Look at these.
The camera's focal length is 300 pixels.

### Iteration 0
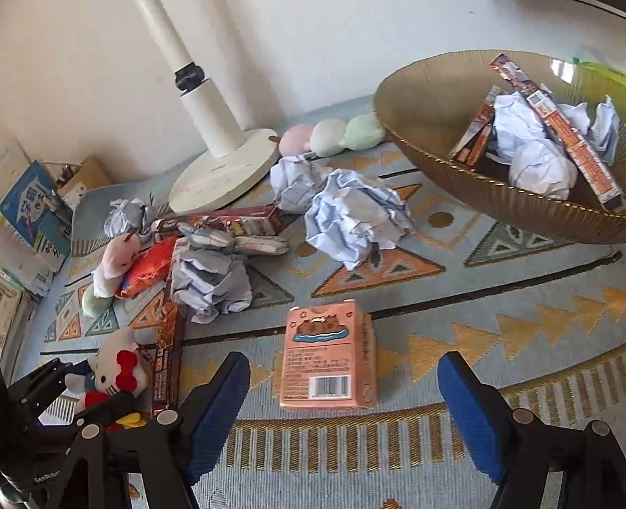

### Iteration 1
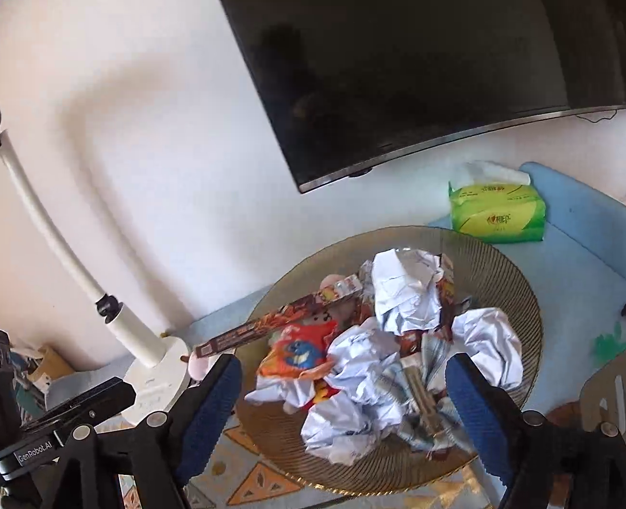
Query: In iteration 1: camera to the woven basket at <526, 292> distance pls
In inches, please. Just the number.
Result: 7.4
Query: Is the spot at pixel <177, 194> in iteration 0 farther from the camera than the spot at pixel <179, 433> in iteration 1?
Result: yes
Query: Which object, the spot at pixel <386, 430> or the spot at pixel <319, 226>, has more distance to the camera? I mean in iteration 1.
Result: spot at pixel <319, 226>
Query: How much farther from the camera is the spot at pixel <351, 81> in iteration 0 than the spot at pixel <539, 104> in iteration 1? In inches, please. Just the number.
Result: 3.8
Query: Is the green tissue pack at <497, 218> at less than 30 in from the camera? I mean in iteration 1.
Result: yes
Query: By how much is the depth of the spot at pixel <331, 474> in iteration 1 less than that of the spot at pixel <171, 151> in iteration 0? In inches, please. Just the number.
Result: 10.9
